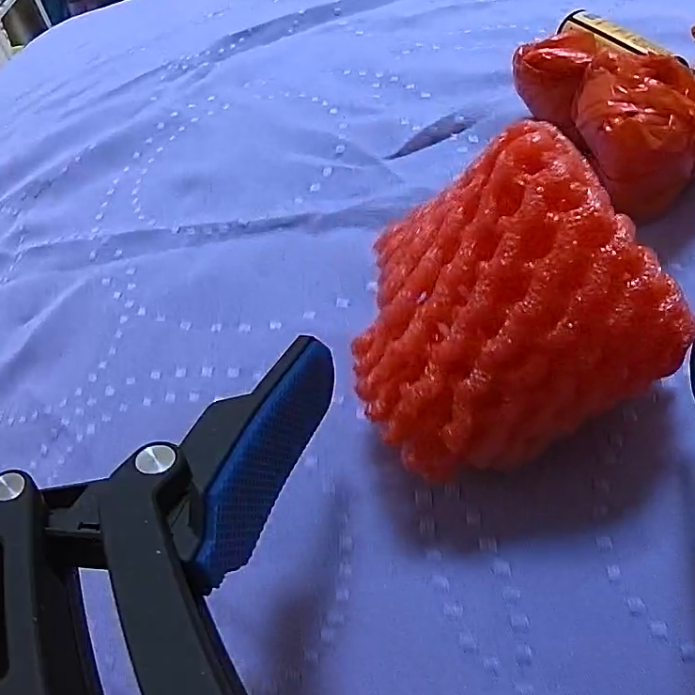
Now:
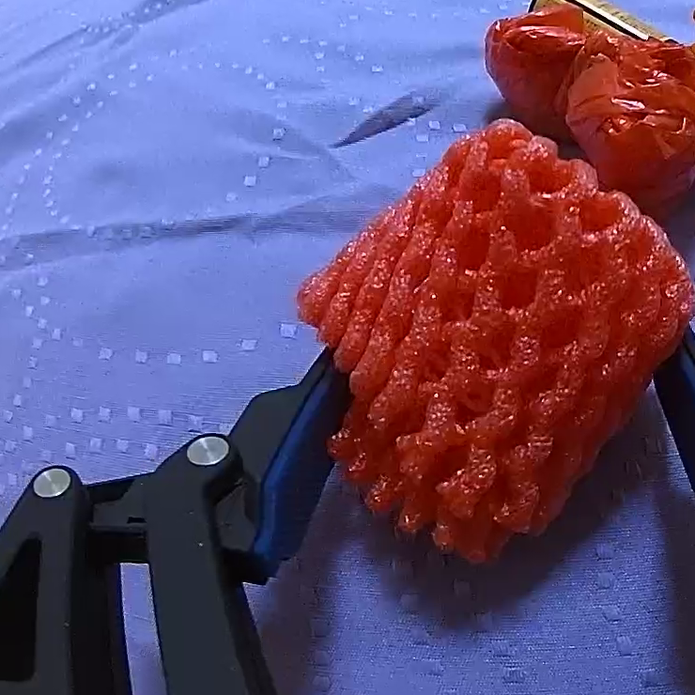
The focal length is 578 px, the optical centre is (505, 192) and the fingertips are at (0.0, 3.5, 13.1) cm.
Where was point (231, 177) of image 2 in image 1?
[299, 184]
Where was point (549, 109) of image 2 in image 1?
[566, 117]
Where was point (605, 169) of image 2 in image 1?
[603, 161]
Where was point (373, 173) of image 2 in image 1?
[419, 178]
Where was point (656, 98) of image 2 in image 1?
[645, 99]
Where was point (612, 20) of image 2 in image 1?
[622, 41]
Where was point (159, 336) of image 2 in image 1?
[233, 311]
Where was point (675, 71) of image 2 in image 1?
[664, 78]
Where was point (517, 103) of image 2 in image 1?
[538, 114]
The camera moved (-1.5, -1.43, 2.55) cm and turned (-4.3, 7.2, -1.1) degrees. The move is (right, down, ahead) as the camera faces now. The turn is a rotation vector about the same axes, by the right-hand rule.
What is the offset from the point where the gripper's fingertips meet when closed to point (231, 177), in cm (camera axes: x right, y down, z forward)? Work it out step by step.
Match in image 1: (299, 184)
Lens distortion: large, but it has little effect on this depth
With the camera's turn undone = (299, 184) rotated by (4.3, -7.2, 1.1) degrees = (212, 134)
Disparity in y = 134 − 177 = -43 px
Pixels from centre = 134 − 192 = -58 px
Depth = (focal length × move down − pixels from centre × move ahead) / disparity = (578 × (-1.43) − (-58) × 2.55) / (-43) = (-826.54 − (-147.9)) / (-43) = -678.64 / (-43) = 15.8 cm
Right of the camera ≈ -8.2 cm
Down from the camera ≈ -0.5 cm
Offset = (right, down, depth) − fingertips = (-8.2, -0.5, 15.8) − (0.0, 3.5, 13.1) = (-8.2, -4.0, 2.7) cm
Between the fingers? no
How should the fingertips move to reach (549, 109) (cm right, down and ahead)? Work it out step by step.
Match in image 1: (566, 117)
Lens distortion: small
With the camera's turn undone = (566, 117) rotated by (4.3, -7.2, 1.1) degrees = (495, 73)
Disparity in x = 495 − 549 = -54 px
Pixels from centre = 495 − 505 = -10 px
Depth = (focal length × move right − pixels from centre × move ahead) / disparity = (578 × (-1.5) − (-10) × 2.55) / (-54) = (-867 − (-25.5)) / (-54) = -841.5 / (-54) = 15.6 cm
Right of the camera = (x − centre x) × depth / focal length = (549 − 505) × 15.6 / 578 = 1.2 cm
Down from the camera = (y − centre y) × depth / focal length = (109 − 192) × 15.6 / 578 = -2.2 cm
Offset = (right, down, depth) − fingertips = (1.2, -2.2, 15.6) − (0.0, 3.5, 13.1) = (1.2, -5.7, 2.5) cm
Between the fingers? no
